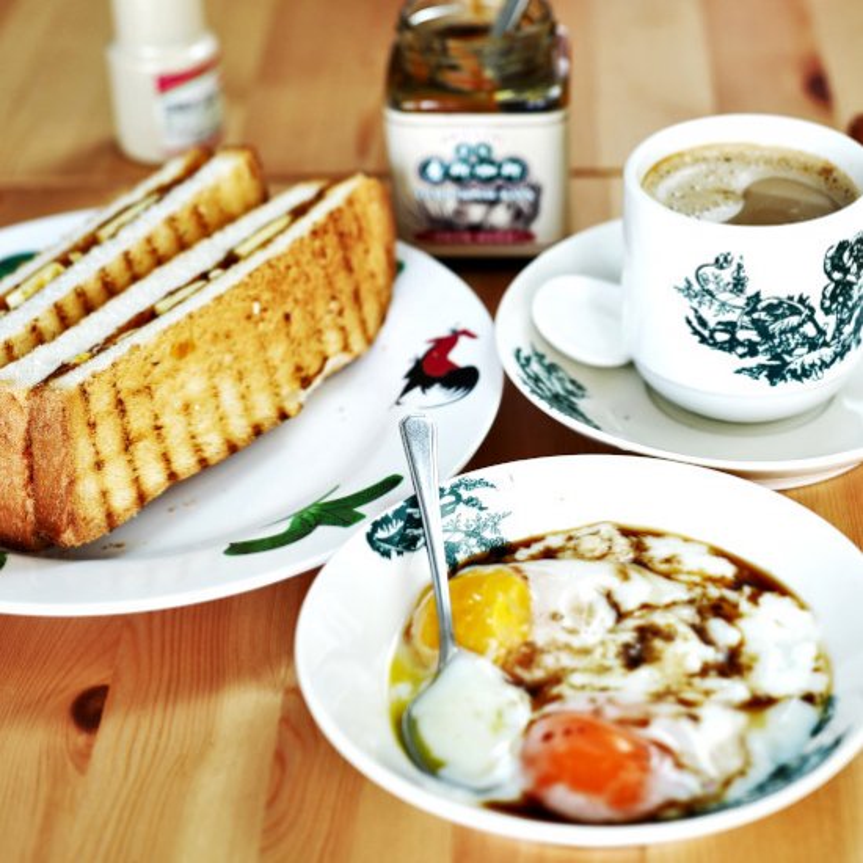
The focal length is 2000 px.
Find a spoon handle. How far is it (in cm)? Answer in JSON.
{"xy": [430, 515], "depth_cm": 54.6}
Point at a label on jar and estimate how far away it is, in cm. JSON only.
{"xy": [479, 181], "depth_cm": 70.2}
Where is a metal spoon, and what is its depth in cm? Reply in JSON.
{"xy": [460, 670], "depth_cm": 51.2}
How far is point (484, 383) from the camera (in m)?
0.627
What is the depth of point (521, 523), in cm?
55.7
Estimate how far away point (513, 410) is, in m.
0.645
